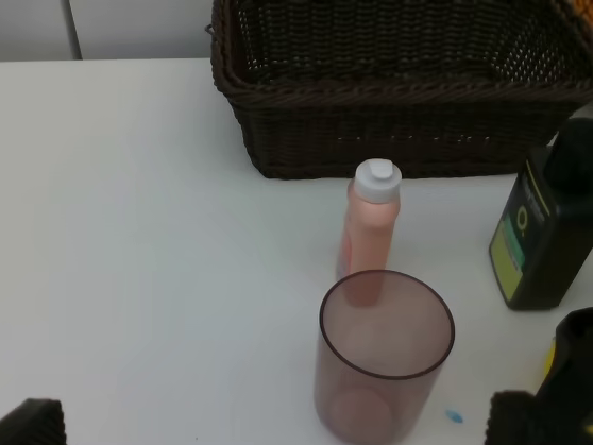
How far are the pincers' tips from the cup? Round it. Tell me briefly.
It's 27 centimetres.
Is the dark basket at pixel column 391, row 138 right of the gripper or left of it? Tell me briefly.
For the dark basket, it's right.
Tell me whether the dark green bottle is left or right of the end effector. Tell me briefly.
Hmm, right.
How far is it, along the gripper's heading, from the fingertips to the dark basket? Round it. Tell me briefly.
Around 42 centimetres forward.
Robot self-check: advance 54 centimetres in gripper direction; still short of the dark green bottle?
No
